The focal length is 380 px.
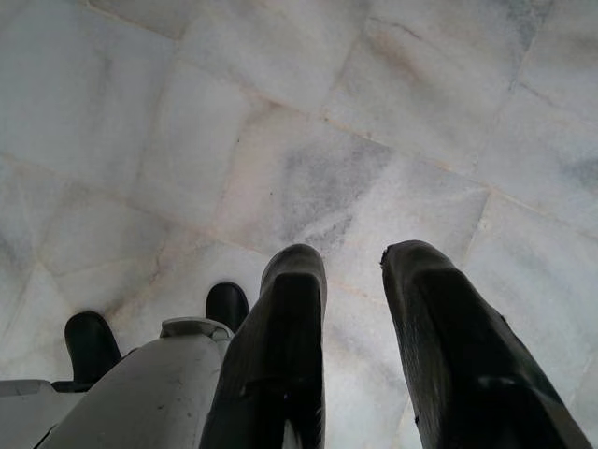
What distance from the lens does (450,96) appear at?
625 millimetres

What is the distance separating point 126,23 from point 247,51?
208 millimetres

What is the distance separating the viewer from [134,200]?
616 millimetres

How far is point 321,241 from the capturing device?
2.030ft

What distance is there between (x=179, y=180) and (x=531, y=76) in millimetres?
613

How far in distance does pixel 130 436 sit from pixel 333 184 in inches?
20.04

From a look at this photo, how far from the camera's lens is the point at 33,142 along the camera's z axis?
61.6 centimetres

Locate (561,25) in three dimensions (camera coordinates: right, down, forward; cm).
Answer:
(44.1, -32.8, 62.7)

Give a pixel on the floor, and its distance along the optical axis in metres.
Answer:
[234, 121], 0.621 metres

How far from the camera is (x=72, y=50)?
2.036 ft

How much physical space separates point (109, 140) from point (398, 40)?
20.08 inches

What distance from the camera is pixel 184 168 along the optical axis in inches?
24.37

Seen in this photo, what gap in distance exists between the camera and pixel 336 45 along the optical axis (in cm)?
62.6

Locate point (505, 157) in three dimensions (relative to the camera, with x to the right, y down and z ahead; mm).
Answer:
(345, -106, 625)

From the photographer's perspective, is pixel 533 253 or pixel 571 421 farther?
pixel 533 253

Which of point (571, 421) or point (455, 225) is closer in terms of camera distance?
point (571, 421)

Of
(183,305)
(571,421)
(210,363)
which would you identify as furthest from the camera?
(183,305)

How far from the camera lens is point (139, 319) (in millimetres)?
610
